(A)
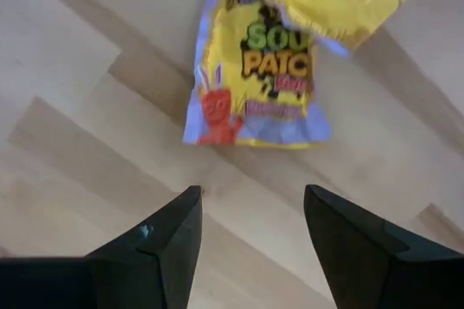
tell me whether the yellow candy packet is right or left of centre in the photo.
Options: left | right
right
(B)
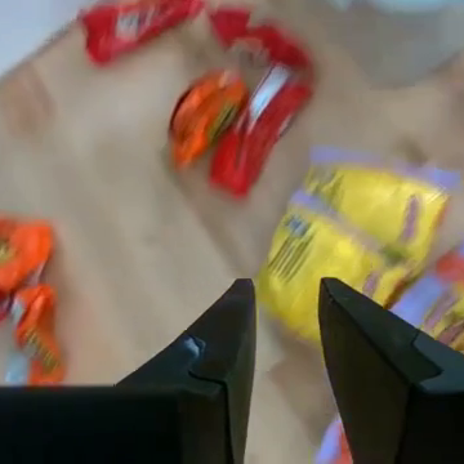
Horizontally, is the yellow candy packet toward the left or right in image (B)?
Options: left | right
right
